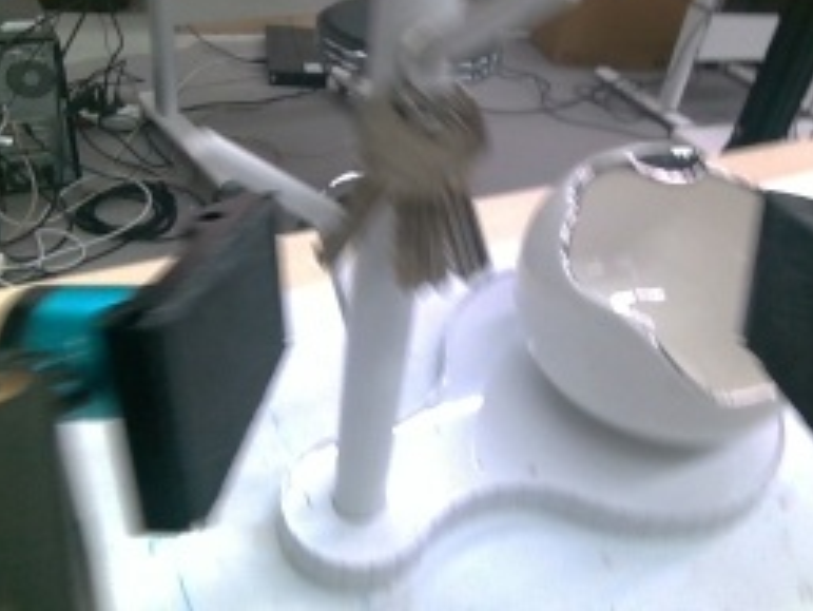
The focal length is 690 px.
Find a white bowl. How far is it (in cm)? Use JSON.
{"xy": [640, 248], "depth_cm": 35.5}
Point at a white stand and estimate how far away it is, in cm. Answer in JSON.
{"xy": [498, 447], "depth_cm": 28.8}
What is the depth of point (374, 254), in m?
0.189
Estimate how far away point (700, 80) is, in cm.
287.4
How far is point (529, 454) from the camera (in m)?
0.288
